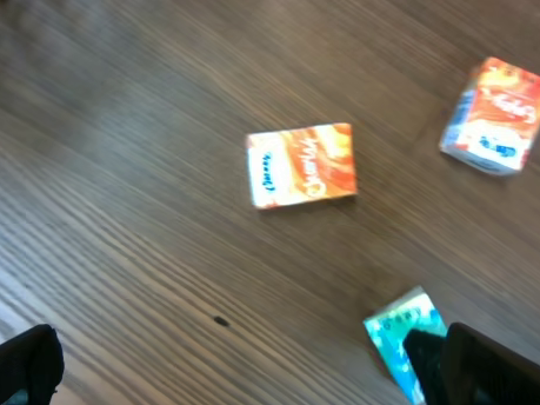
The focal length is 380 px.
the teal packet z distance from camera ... 27.8 cm
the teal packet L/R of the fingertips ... Right
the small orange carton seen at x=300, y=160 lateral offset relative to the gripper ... 3.3 cm right
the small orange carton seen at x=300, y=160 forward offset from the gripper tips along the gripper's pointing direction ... 18.0 cm
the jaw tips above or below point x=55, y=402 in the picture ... Above
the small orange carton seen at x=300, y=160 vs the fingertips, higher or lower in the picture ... Higher
